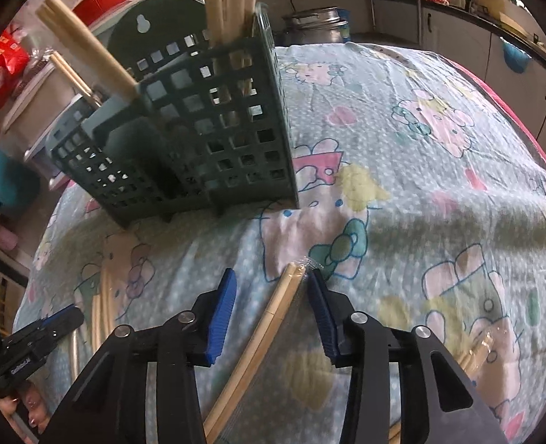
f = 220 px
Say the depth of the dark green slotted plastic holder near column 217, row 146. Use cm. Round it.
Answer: 11 centimeters
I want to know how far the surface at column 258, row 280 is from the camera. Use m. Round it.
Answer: 0.12 meters
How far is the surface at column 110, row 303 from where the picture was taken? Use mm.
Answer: 135 millimeters
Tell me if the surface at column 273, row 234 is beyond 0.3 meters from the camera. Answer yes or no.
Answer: no
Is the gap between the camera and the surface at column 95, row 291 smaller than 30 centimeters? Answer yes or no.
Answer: yes
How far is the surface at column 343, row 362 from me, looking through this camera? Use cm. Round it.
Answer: 6 centimeters
